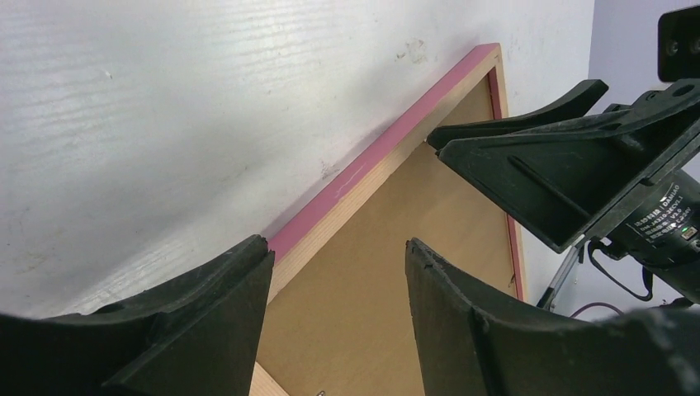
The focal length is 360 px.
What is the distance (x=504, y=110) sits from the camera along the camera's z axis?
35.8cm

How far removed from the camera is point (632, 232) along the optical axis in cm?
20.8

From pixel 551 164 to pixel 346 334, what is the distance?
0.171m

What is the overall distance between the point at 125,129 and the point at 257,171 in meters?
0.064

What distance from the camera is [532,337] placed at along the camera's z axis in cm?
4.4

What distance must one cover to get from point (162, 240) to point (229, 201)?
0.036 m

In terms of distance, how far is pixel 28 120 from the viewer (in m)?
0.123

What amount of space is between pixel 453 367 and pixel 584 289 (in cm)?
97.8

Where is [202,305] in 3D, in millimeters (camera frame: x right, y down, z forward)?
(-34, 24, 83)

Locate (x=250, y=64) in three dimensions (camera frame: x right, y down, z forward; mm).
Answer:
(-49, -69, 177)

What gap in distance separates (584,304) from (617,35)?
60.3 cm

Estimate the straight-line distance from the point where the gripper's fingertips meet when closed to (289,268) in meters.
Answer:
0.057

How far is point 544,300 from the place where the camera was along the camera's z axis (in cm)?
67.4

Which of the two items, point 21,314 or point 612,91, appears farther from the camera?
point 612,91

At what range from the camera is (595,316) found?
84.0 cm

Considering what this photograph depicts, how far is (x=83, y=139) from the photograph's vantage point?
13.5 cm

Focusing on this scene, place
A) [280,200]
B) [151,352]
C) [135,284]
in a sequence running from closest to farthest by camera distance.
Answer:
1. [151,352]
2. [135,284]
3. [280,200]

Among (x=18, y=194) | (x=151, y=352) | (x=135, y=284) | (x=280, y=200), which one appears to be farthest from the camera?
(x=280, y=200)

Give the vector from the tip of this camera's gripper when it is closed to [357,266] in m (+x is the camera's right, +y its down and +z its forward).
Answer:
(0.011, 0.027, 0.100)

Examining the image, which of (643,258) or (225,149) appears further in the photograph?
(643,258)

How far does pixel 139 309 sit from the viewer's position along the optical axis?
7.2 centimetres

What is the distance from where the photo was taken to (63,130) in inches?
5.11

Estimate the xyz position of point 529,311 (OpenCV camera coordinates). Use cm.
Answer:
(3.8, 2.3, 7.4)

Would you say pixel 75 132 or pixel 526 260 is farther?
pixel 526 260

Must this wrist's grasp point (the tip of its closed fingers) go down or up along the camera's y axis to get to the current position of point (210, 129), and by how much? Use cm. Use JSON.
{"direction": "up", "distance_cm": 5.2}

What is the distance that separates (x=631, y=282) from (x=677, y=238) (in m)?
0.750

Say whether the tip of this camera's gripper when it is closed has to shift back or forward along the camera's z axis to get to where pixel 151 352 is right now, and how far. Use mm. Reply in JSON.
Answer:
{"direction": "back", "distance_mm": 87}
